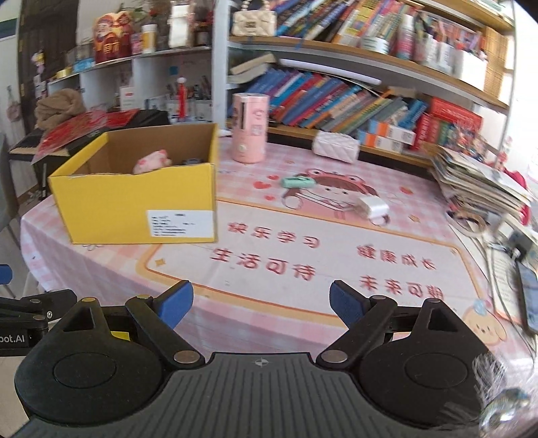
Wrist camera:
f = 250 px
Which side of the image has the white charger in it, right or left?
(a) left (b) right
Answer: b
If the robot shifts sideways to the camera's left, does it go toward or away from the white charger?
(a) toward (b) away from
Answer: b
